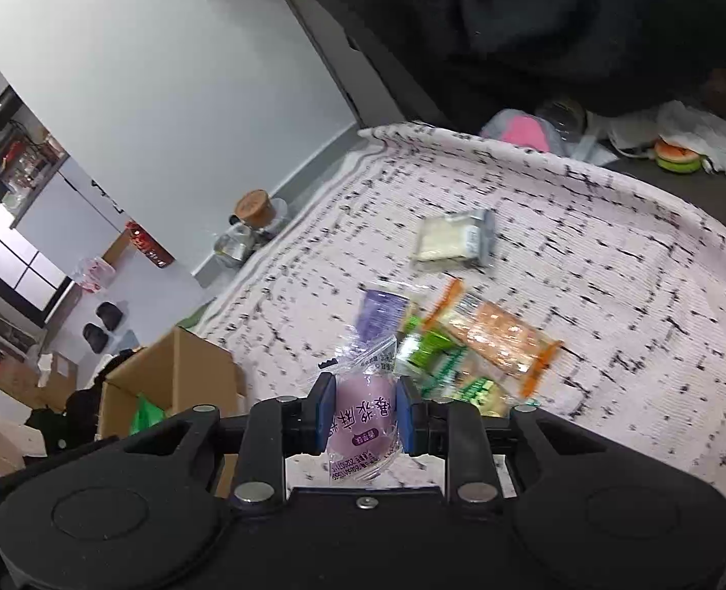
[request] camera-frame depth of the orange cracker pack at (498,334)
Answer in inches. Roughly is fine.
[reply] 11 in
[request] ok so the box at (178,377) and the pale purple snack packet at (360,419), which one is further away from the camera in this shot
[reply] the box
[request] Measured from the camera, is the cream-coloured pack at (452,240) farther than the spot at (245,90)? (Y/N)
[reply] N
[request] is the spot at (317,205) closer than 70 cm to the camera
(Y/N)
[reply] Y
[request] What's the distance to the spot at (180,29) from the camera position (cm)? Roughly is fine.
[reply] 93 cm
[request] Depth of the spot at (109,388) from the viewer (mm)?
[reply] 374 mm
